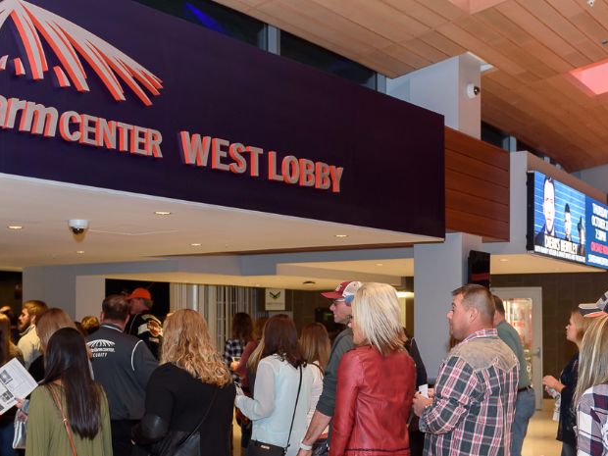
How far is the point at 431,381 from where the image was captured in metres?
9.17

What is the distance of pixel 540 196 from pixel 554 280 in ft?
18.0

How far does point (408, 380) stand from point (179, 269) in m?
7.44

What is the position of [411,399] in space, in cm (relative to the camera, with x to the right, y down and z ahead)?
(47, 75, 401)

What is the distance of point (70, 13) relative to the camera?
5070mm

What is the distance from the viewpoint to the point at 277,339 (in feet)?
16.5

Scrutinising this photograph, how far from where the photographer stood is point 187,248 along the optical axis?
9.65m

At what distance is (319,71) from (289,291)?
37.5 feet

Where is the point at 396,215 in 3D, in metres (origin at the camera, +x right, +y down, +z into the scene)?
(0.83, -0.11, 8.20)

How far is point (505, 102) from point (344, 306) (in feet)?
23.3

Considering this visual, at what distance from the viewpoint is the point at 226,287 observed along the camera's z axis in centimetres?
1708

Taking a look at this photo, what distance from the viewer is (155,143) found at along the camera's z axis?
5632mm

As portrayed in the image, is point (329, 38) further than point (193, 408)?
Yes

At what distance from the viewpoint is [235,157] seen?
248 inches

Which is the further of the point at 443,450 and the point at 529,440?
the point at 529,440

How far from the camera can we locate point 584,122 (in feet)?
40.4

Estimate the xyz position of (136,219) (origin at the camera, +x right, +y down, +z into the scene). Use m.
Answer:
(-1.25, -0.07, 6.67)

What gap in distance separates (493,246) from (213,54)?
513 centimetres

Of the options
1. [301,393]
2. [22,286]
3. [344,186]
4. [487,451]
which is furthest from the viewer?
[22,286]

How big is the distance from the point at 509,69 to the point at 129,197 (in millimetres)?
5427

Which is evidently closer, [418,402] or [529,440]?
[418,402]

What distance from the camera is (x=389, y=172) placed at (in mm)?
8135

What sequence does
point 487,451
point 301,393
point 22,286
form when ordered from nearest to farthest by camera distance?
point 487,451 → point 301,393 → point 22,286
